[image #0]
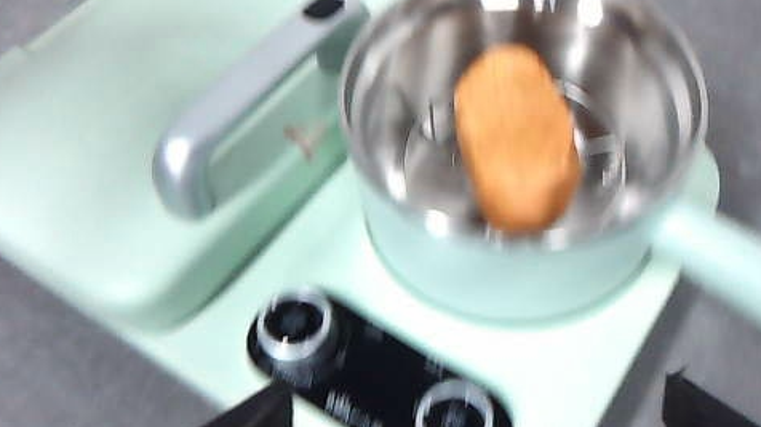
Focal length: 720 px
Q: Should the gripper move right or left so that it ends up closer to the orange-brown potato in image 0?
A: right
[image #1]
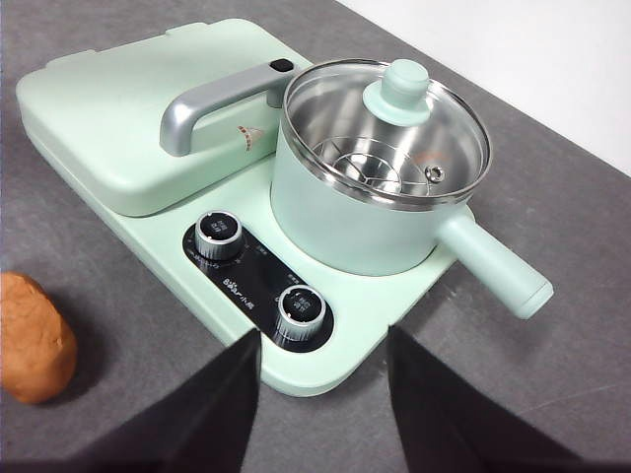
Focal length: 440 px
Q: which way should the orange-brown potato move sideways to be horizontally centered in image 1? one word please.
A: right
